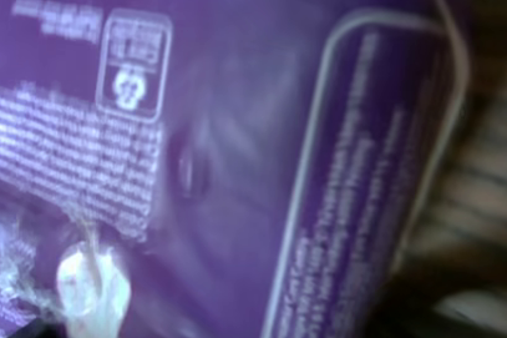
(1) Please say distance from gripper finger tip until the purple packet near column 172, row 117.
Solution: About 6.4 cm.
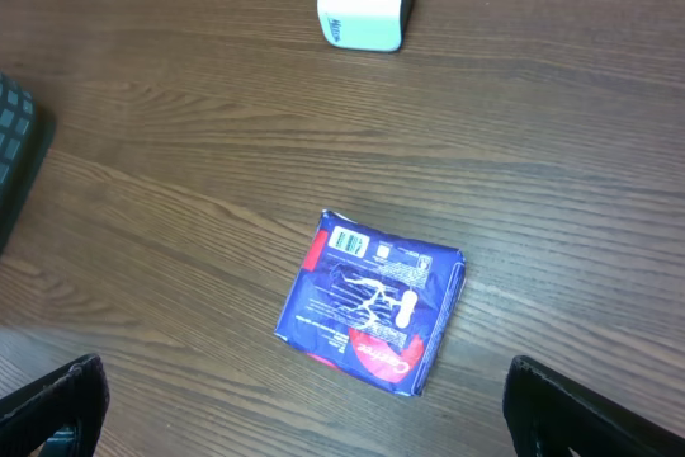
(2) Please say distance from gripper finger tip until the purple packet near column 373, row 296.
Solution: About 24.3 cm.
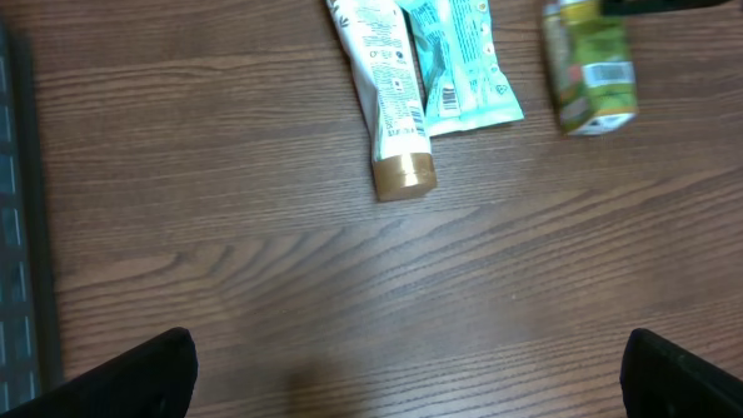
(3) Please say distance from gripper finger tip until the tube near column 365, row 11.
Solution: About 30.5 cm.
